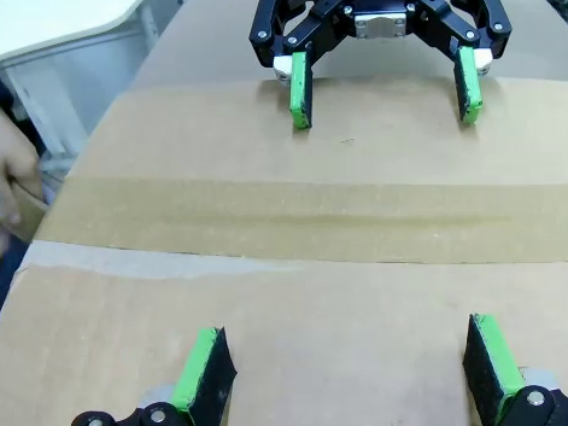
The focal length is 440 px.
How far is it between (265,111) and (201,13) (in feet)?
1.517

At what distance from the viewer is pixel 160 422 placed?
94mm

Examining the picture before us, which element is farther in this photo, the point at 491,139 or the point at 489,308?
the point at 491,139

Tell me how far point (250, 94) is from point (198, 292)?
13.3 centimetres

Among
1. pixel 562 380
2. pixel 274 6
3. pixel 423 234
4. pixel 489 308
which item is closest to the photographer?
pixel 562 380

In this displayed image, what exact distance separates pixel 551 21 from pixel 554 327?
0.558 m

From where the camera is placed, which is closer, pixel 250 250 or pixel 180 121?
pixel 250 250

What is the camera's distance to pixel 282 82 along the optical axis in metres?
0.250

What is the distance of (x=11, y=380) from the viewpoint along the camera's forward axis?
0.146 meters

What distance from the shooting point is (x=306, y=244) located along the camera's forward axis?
0.572ft

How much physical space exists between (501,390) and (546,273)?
2.86 inches

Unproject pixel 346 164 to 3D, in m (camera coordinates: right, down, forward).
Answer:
(0.029, -0.022, 0.202)

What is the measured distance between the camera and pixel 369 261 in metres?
0.165

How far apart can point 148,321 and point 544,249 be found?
0.519 feet

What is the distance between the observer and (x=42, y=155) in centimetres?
192.5

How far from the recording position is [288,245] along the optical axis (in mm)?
175

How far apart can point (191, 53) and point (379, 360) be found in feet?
1.600

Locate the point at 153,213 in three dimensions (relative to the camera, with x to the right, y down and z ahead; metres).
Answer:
(-0.061, 0.000, 0.199)

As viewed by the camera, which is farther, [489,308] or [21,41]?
[21,41]

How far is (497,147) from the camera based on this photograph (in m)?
0.196

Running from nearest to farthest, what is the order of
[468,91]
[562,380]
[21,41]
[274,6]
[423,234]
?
[562,380] → [423,234] → [468,91] → [274,6] → [21,41]

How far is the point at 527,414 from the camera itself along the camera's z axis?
0.258 feet

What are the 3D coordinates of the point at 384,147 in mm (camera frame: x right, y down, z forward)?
(48, -31, 206)
